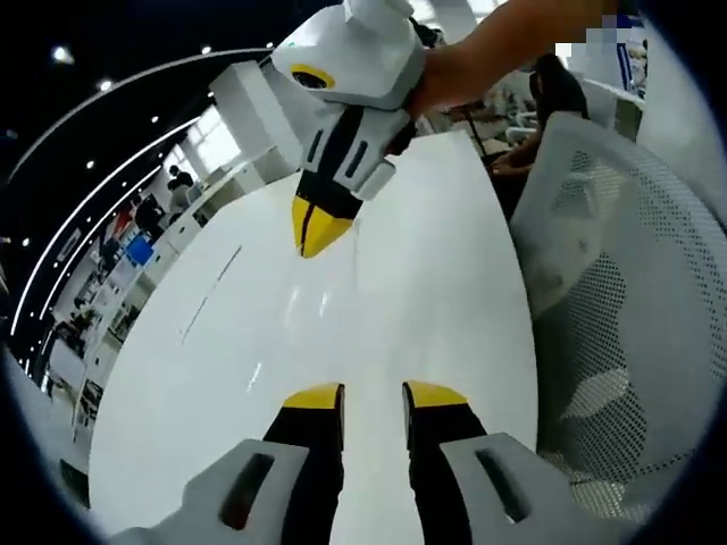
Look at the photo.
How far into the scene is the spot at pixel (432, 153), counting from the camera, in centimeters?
54.2 cm

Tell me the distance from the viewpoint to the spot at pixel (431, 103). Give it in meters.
0.134 m

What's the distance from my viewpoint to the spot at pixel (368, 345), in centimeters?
24.0 cm

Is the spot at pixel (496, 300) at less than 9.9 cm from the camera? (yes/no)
No

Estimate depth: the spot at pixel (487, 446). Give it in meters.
0.050 m

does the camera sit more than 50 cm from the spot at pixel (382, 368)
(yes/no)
No

